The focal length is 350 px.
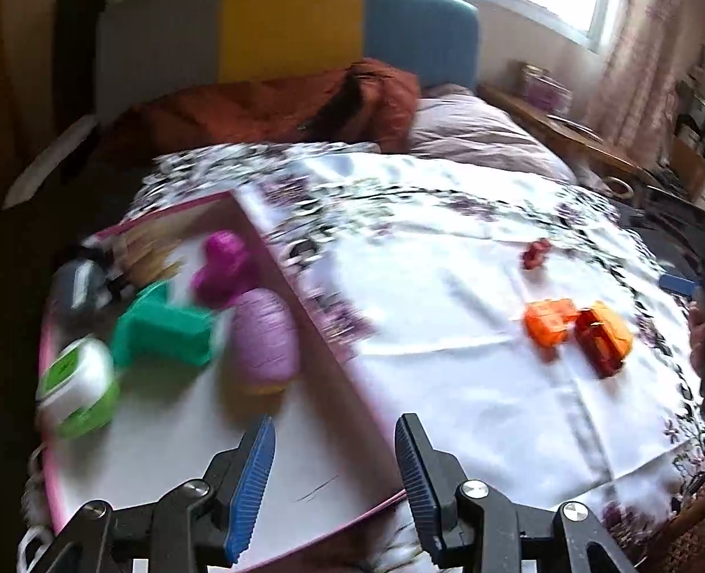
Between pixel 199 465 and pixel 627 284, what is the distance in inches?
21.00

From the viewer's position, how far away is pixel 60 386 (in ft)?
0.45

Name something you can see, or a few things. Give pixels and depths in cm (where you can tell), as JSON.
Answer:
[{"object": "pink-rimmed tray", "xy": [325, 335], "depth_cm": 21.0}, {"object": "green-and-white case", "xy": [76, 388], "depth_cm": 13.9}, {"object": "dark cylinder", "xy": [76, 286], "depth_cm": 20.2}, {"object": "rust blanket", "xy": [273, 107], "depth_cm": 67.2}, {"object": "teal block", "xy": [165, 329], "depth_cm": 19.3}, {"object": "grey-yellow-blue sofa", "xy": [284, 26]}]

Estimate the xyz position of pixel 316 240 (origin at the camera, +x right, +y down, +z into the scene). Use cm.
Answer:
(-3.2, -4.2, 31.9)

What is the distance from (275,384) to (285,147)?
1.204 feet

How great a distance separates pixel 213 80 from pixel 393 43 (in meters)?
0.49

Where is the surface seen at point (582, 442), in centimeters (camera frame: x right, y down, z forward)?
(17.9, 11.2, 20.7)

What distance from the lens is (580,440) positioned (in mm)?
208

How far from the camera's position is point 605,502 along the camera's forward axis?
0.557 feet

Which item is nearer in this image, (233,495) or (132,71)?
(233,495)

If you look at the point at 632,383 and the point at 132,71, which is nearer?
the point at 632,383

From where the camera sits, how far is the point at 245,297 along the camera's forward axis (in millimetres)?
227

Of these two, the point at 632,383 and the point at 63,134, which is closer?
the point at 632,383

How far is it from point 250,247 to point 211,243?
0.181ft

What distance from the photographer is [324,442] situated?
0.19m

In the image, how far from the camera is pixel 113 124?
0.67 m

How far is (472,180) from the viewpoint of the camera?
0.49 meters

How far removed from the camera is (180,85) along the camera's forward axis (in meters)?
0.75
